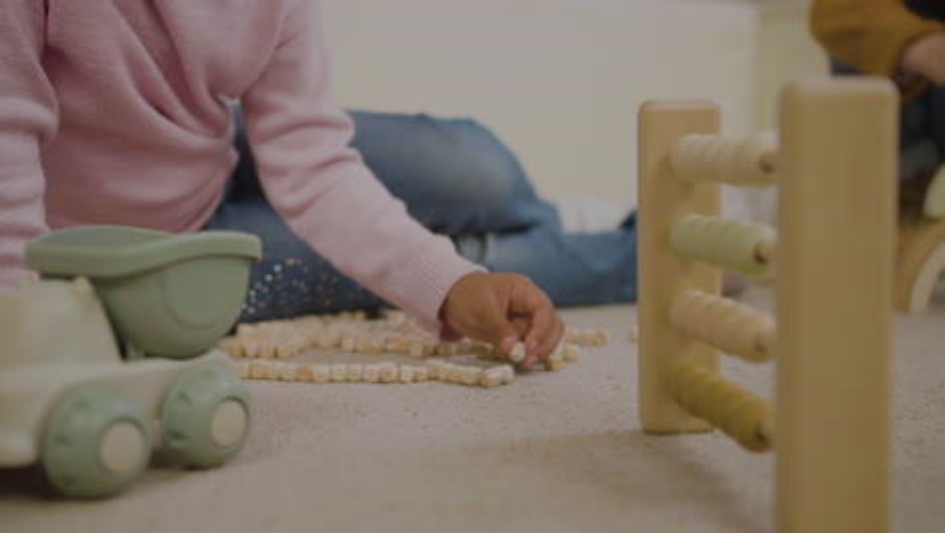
Please work out how wide the toy truck wheel near x=95, y=443 is.

65 mm

Determine whether the blue jeans near x=441, y=202 or the toy truck wheel near x=95, y=443 is closer to the camera.

the toy truck wheel

